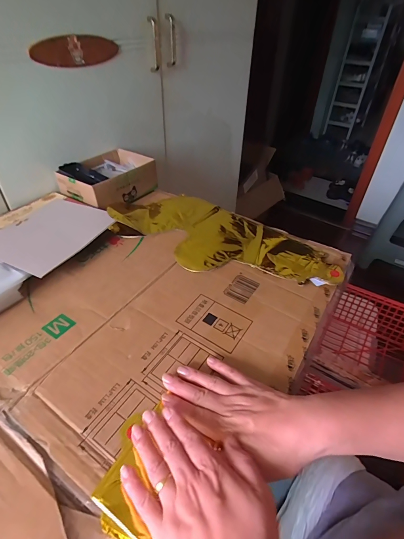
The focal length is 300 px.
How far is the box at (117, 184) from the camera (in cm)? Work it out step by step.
Endpoints: (60, 192), (155, 160)
Real span ≈ 22.3 cm
Apparent span = √((155 - 60)² + (192 - 160)²) = 100 px
Depth = focal length × real span / apparent span = 300 × 22.3 / 100 = 66.9 cm
